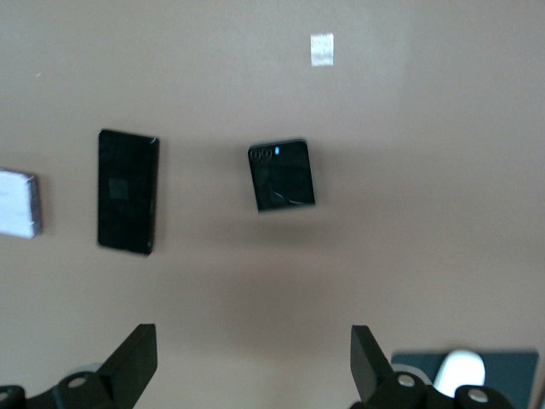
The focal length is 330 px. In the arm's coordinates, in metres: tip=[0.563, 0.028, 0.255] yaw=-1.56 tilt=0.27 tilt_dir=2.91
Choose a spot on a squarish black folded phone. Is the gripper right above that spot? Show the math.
Squarish black folded phone: pixel (283, 174)
Spot straight below the gripper: (279, 187)
Gap right in the picture ≈ 0.004 m
Gap up in the picture ≈ 0.017 m
Picture right, in the arm's axes = (cos(yaw), sin(yaw)) = (cos(-1.56), sin(-1.56)) = (0.011, -1.000)
Picture up, in the arm's axes = (-sin(yaw), cos(yaw)) = (1.000, 0.011)
Move = gap right × picture right + gap up × picture up = 0.004 × (0.011, -1.000) + 0.017 × (1.000, 0.011) = (0.017, -0.004) m
Goal = tip + move = (0.563, 0.028) + (0.017, -0.004) = (0.580, 0.024) m
Distance to move = √(0.017² + (-0.004)²) = 0.017 m
Lined up (within 0.02 m)? 0.017 < 0.02, so yes
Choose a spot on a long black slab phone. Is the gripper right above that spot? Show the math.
Long black slab phone: pixel (128, 192)
Spot straight below the gripper: (279, 187)
Gap right in the picture ≈ -0.189 m
Gap up in the picture ≈ -0.003 m
Picture right, in the arm's axes = (cos(yaw), sin(yaw)) = (cos(-1.56), sin(-1.56)) = (0.011, -1.000)
Picture up, in the arm's axes = (-sin(yaw), cos(yaw)) = (1.000, 0.011)
Move = gap right × picture right + gap up × picture up = -0.189 × (0.011, -1.000) + (-0.003) × (1.000, 0.011) = (-0.005, 0.189) m
Goal = tip + move = (0.563, 0.028) + (-0.005, 0.189) = (0.558, 0.217) m
Distance to move = √((-0.005)² + 0.189²) = 0.189 m
Lined up (within 0.02 m)? 0.189 ≥ 0.02, so no
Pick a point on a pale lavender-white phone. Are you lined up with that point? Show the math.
Pale lavender-white phone: pixel (17, 203)
Spot straight below the gripper: (279, 187)
Gap right in the picture ≈ -0.335 m
Gap up in the picture ≈ -0.015 m
Picture right, in the arm's axes = (cos(yaw), sin(yaw)) = (cos(-1.56), sin(-1.56)) = (0.011, -1.000)
Picture up, in the arm's axes = (-sin(yaw), cos(yaw)) = (1.000, 0.011)
Move = gap right × picture right + gap up × picture up = -0.335 × (0.011, -1.000) + (-0.015) × (1.000, 0.011) = (-0.019, 0.335) m
Goal = tip + move = (0.563, 0.028) + (-0.019, 0.335) = (0.544, 0.363) m
Distance to move = √((-0.019)² + 0.335²) = 0.336 m
Lined up (within 0.02 m)? 0.336 ≥ 0.02, so no
